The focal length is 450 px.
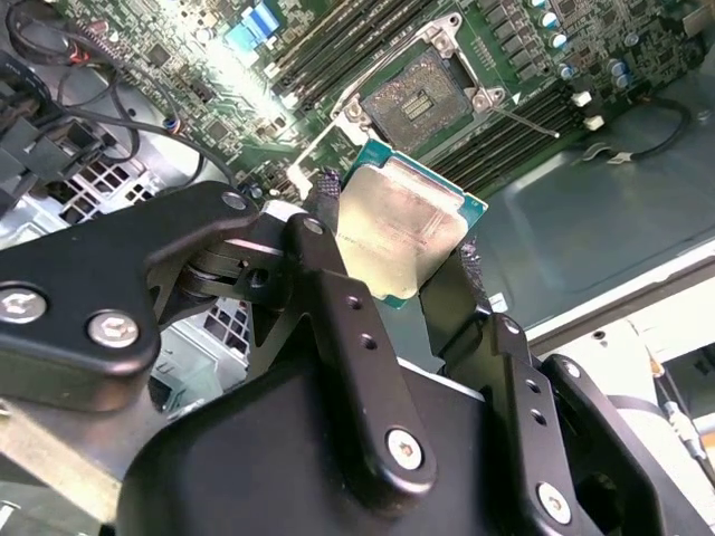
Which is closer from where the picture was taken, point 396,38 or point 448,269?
point 448,269

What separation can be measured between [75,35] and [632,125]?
1.181 ft

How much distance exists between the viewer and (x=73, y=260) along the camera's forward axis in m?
0.067

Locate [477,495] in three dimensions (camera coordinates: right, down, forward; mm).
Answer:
(19, 37, 70)

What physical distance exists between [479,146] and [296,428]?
0.288 m

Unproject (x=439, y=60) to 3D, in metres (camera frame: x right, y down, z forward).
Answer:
(0.054, -0.131, 0.282)

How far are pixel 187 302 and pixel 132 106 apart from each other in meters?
0.283

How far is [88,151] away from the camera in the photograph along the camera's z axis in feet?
0.867

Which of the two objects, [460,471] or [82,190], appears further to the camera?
[82,190]

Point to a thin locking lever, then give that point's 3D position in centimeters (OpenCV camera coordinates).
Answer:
(527,124), at (11.8, -9.7, 30.3)

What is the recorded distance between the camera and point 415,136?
1.020ft

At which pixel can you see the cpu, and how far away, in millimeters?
(402,230), 145 millimeters

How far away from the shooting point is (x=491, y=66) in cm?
28.5

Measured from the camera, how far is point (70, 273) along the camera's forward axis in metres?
0.065

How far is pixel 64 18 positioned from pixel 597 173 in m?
0.353

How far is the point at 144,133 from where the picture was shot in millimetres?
332

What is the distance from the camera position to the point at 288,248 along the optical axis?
10.6cm

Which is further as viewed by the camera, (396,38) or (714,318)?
(714,318)

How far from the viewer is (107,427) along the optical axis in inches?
2.38
